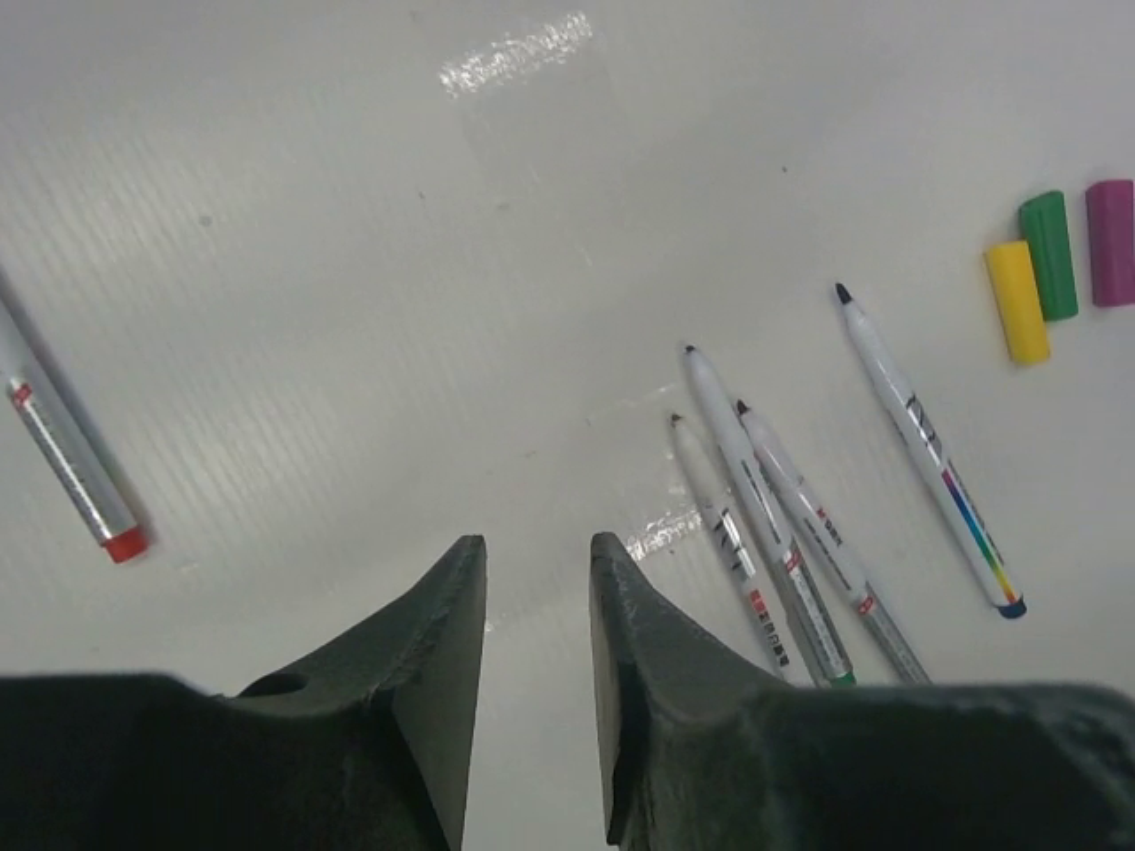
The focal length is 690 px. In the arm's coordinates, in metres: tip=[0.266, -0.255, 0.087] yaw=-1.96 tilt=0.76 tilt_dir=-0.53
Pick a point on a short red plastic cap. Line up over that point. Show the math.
Short red plastic cap: pixel (128, 545)
Going straight down, the gripper lands at: (519, 493)
Offset right in the picture ≈ -0.113 m
Offset up in the picture ≈ -0.013 m
Picture right, in the arm's axes = (cos(yaw), sin(yaw)) = (cos(-1.96), sin(-1.96)) = (-0.379, -0.925)
Picture up, in the arm's axes = (-sin(yaw), cos(yaw)) = (0.925, -0.379)
Move = offset right * picture right + offset up * picture up = -0.113 * (-0.379, -0.925) + (-0.013) * (0.925, -0.379) = (0.031, 0.109) m
New position = tip + move = (0.266, -0.255) + (0.031, 0.109) = (0.297, -0.146) m
Distance to move = sqrt(0.031^2 + 0.109^2) = 0.113 m
Already lined up (within 0.02 m)? 0.113 >= 0.02, so no
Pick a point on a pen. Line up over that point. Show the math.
Pen: pixel (928, 452)
Going straight down, the gripper lands at: (519, 493)
Offset right in the picture ≈ 0.134 m
Offset up in the picture ≈ 0.012 m
Picture right, in the arm's axes = (cos(yaw), sin(yaw)) = (cos(-1.96), sin(-1.96)) = (-0.379, -0.925)
Picture up, in the arm's axes = (-sin(yaw), cos(yaw)) = (0.925, -0.379)
Move = offset right * picture right + offset up * picture up = 0.134 * (-0.379, -0.925) + 0.012 * (0.925, -0.379) = (-0.040, -0.128) m
New position = tip + move = (0.266, -0.255) + (-0.040, -0.128) = (0.226, -0.383) m
Distance to move = sqrt((-0.040)^2 + (-0.128)^2) = 0.134 m
Already lined up (within 0.02 m)? 0.134 >= 0.02, so no
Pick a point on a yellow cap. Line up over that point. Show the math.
Yellow cap: pixel (1011, 265)
Going straight down, the gripper lands at: (519, 493)
Offset right in the picture ≈ 0.159 m
Offset up in the picture ≈ 0.073 m
Picture right, in the arm's axes = (cos(yaw), sin(yaw)) = (cos(-1.96), sin(-1.96)) = (-0.379, -0.925)
Picture up, in the arm's axes = (-sin(yaw), cos(yaw)) = (0.925, -0.379)
Move = offset right * picture right + offset up * picture up = 0.159 * (-0.379, -0.925) + 0.073 * (0.925, -0.379) = (0.007, -0.175) m
New position = tip + move = (0.266, -0.255) + (0.007, -0.175) = (0.273, -0.430) m
Distance to move = sqrt(0.007^2 + (-0.175)^2) = 0.175 m
Already lined up (within 0.02 m)? 0.175 >= 0.02, so no
